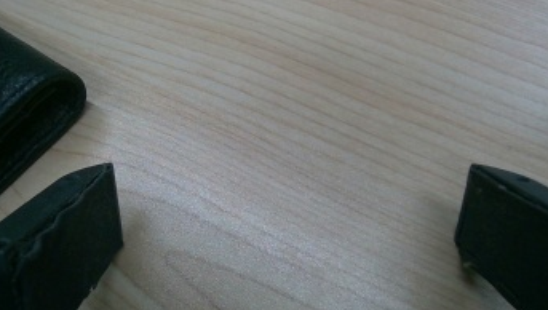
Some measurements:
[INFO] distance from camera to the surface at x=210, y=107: 114 millimetres
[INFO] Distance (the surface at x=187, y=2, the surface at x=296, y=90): 60 millimetres
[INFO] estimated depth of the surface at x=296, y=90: 119 millimetres
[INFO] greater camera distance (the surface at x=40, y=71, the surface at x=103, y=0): the surface at x=103, y=0
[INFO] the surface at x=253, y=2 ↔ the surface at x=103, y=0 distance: 61 millimetres
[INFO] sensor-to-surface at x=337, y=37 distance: 130 millimetres
